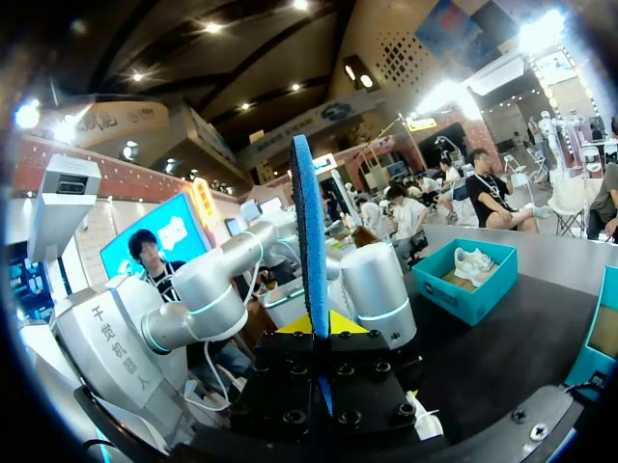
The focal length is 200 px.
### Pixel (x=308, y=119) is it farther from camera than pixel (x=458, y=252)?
Yes.

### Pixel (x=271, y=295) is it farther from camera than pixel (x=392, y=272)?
Yes.

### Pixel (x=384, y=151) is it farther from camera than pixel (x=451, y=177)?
Yes.

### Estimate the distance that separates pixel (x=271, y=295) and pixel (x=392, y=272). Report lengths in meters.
1.54

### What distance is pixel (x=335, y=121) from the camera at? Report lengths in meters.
6.09

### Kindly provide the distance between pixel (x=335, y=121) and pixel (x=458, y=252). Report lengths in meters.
6.68

